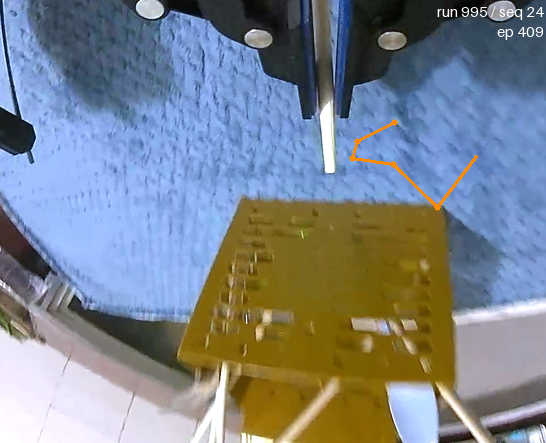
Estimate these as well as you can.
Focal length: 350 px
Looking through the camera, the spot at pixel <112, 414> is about 1.246 m away.
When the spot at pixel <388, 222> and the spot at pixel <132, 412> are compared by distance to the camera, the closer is the spot at pixel <388, 222>.
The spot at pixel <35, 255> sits 1.032 m from the camera.
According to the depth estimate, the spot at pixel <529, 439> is 0.591 m from the camera.
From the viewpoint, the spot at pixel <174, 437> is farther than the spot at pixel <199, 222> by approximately 1.036 m.
